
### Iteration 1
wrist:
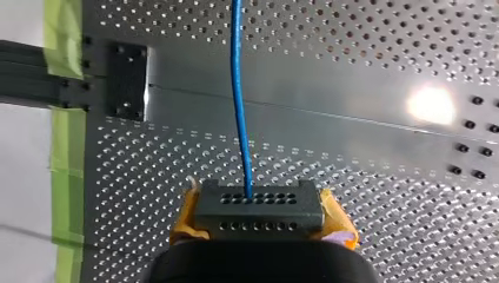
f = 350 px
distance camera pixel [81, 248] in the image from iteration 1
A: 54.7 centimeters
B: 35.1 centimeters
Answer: A
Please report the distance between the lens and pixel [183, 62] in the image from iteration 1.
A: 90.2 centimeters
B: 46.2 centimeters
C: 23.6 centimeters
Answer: B

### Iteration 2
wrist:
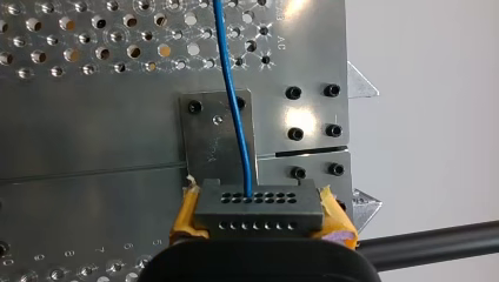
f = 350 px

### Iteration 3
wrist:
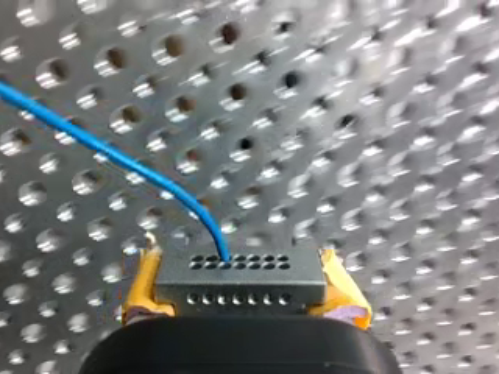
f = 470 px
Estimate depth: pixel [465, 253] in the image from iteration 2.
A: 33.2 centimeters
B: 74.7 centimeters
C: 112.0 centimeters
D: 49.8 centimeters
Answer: A
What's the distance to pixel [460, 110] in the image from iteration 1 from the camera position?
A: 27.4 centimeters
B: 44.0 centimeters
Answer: B
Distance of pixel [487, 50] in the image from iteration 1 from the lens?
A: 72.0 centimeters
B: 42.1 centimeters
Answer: B
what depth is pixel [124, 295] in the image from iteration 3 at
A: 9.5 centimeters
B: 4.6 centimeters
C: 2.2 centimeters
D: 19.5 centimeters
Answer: D
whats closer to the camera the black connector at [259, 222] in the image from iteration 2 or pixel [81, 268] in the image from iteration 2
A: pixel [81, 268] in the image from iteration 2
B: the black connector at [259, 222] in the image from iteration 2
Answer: B
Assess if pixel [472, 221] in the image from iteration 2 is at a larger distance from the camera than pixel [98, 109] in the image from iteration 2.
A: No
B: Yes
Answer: B
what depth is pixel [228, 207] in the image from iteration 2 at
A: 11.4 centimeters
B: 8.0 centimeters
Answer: A
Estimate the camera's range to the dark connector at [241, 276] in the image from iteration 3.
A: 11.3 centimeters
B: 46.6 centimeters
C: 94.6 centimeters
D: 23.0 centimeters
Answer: A
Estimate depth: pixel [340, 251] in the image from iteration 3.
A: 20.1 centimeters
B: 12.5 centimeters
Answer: A
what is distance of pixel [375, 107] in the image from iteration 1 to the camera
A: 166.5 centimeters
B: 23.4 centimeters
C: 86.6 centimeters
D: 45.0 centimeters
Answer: D
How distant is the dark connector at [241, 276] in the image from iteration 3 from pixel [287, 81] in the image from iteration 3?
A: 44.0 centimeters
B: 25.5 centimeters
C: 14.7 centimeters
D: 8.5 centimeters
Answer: D
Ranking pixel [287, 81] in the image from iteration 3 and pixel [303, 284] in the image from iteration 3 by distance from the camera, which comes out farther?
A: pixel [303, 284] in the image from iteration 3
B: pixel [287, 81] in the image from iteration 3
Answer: B
